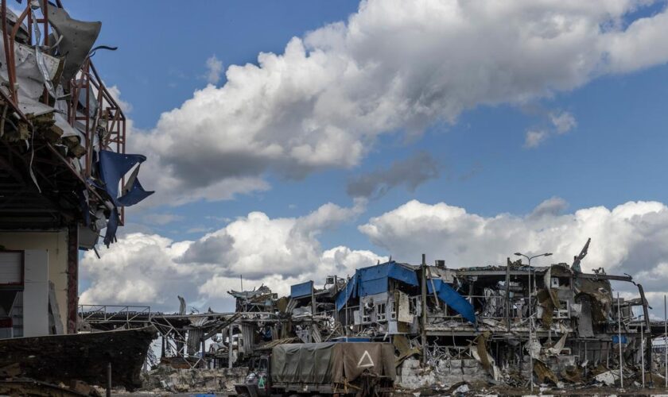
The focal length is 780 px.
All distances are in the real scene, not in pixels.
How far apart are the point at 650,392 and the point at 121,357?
28408 millimetres

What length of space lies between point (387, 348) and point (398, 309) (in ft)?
69.7

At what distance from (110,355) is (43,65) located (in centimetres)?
835

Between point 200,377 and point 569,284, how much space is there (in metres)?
24.2

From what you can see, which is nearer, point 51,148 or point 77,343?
point 51,148

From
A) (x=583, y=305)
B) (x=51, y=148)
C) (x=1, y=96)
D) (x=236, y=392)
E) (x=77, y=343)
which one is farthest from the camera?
(x=583, y=305)

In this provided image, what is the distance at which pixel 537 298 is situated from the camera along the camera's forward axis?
162 feet

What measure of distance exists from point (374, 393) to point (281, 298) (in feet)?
111

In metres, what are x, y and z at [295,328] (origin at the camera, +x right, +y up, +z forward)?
(-2.68, -9.03, 54.47)

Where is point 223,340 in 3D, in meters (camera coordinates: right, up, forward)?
(-7.94, -10.23, 56.50)

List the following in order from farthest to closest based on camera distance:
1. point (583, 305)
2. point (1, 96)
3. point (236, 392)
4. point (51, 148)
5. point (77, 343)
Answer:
point (583, 305) → point (236, 392) → point (77, 343) → point (51, 148) → point (1, 96)

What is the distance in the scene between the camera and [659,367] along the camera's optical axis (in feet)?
184

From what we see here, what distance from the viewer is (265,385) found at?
95.8 ft

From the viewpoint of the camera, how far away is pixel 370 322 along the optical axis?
5128cm

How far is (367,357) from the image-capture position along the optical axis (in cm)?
2677

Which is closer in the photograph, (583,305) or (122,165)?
(122,165)

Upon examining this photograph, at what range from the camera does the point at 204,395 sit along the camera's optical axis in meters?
35.3

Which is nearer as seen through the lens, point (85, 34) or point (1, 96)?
point (1, 96)

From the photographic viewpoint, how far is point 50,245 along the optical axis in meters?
26.5

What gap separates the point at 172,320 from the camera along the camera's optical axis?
2251 inches

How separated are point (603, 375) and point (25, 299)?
35892 mm

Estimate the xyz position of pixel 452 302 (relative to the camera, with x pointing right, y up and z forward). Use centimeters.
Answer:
(732, -639, 4828)

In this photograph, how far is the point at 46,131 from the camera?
17.9m
